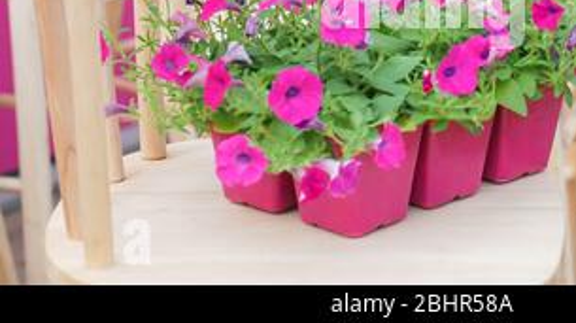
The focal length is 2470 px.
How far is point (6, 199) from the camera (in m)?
3.820
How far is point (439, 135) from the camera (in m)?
1.868
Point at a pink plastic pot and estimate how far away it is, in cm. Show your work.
Location: (367, 197)
Edges: (314, 225), (416, 161)
Apparent span = √((416 − 314)² + (225 − 161)²) = 120 px
True span ≈ 8.9 cm
Distance = focal length × true span ÷ apparent span = 2470 × 8.9 ÷ 120 = 183.2 cm
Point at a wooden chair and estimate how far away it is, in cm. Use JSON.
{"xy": [182, 189], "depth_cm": 195.6}
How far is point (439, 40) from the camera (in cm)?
183.9
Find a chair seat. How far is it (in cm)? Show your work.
Location: (308, 250)
Edges: (48, 227), (561, 242)
Apparent span = √((561 − 48)² + (242 − 227)²) = 513 px
True span ≈ 38.3 cm
Distance = focal length × true span ÷ apparent span = 2470 × 38.3 ÷ 513 = 184.4 cm
